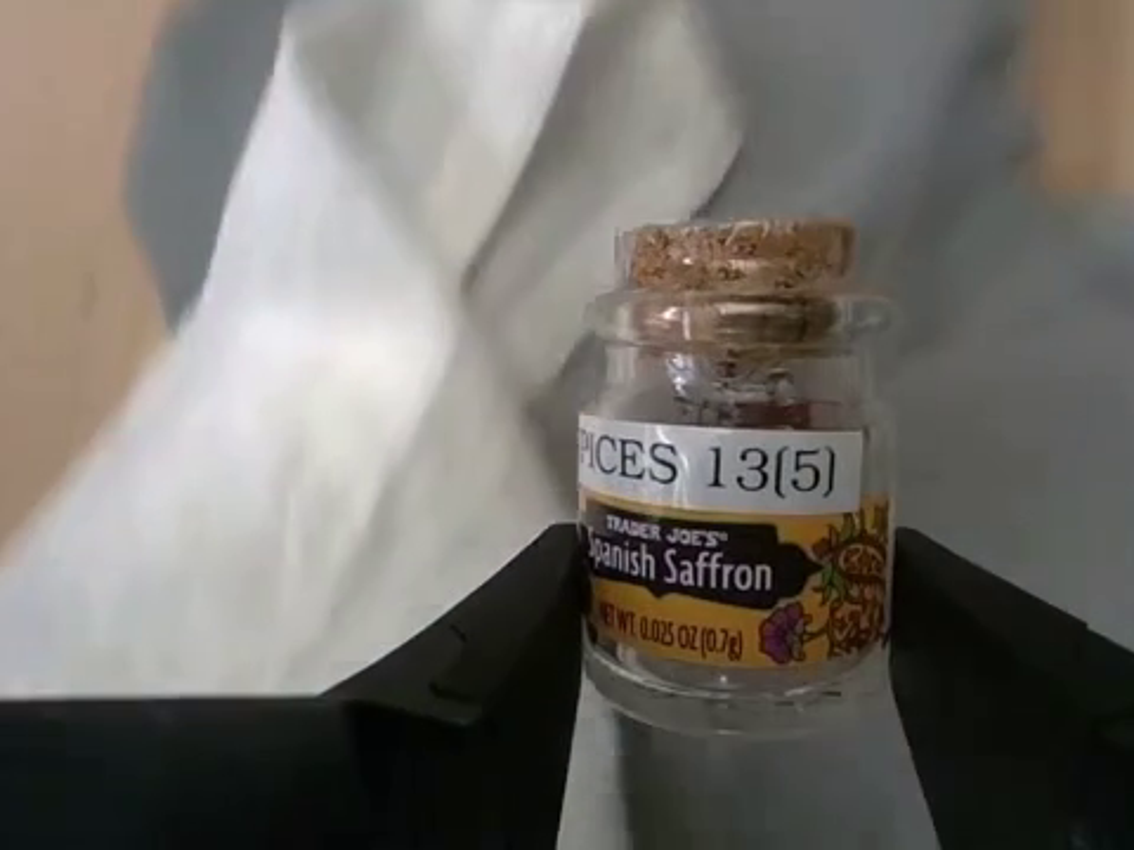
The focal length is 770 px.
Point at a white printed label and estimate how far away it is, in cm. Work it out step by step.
Position in the image: (735, 471)
Endpoints: (579, 459), (860, 477)
Size in pixels = √((860 - 579)² + (477 - 459)²) = 282 px
Real size ≈ 3.4 cm
Distance = focal length × real size / size in pixels = 770 × 3.4 / 282 = 9.3 cm
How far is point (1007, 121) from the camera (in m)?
0.18
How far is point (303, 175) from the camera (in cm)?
13.1
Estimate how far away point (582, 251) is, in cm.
14.7
